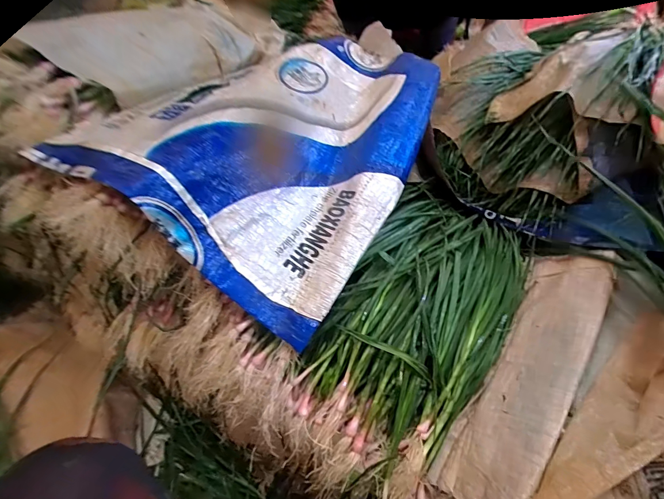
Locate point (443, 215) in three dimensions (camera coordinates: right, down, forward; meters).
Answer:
(0.200, -0.061, 0.625)

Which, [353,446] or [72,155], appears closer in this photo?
[353,446]

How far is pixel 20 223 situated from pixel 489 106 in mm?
848

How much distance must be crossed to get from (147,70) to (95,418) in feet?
2.129

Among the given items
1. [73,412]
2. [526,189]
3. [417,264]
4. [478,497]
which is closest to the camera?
[478,497]

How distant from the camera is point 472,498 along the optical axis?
0.388 meters

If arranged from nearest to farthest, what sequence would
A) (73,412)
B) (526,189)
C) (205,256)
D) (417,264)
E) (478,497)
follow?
1. (478,497)
2. (205,256)
3. (417,264)
4. (526,189)
5. (73,412)

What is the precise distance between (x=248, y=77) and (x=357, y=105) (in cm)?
20.2

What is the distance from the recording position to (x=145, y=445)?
0.635m

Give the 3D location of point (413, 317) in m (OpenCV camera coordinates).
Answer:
(0.114, 0.095, 0.486)

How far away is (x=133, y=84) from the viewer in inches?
22.26

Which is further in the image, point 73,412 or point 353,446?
point 73,412

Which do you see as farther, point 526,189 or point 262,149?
point 526,189

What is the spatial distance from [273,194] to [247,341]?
0.722 feet

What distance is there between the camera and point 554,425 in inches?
15.12

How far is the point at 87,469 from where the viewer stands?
27.3 cm

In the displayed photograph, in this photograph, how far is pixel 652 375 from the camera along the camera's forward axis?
0.371m

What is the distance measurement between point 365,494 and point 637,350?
1.211 ft

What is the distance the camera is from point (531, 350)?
1.574 ft

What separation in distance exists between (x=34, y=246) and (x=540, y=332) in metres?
0.910

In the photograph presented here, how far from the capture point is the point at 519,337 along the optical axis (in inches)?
19.95

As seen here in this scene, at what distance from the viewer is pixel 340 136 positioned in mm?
629

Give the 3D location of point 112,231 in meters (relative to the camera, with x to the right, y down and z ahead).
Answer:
(-0.278, -0.022, 0.443)
